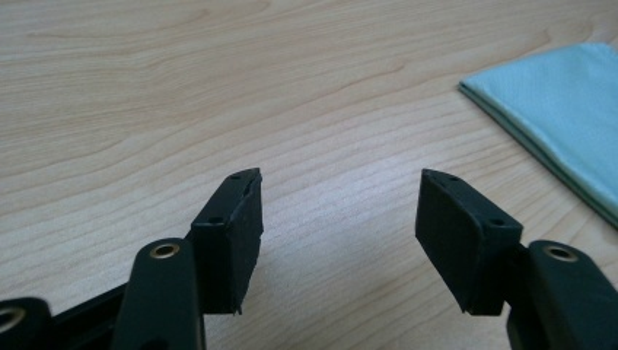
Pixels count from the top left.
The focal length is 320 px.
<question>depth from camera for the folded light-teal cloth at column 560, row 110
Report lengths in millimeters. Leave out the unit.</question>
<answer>180</answer>
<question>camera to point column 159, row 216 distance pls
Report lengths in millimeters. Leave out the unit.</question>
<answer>122</answer>
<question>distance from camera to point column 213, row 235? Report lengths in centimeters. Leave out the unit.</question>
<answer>6.9</answer>
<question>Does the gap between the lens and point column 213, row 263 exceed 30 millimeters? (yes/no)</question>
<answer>yes</answer>
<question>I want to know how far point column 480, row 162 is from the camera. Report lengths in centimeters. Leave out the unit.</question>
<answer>15.3</answer>
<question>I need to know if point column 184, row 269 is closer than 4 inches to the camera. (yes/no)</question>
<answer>yes</answer>
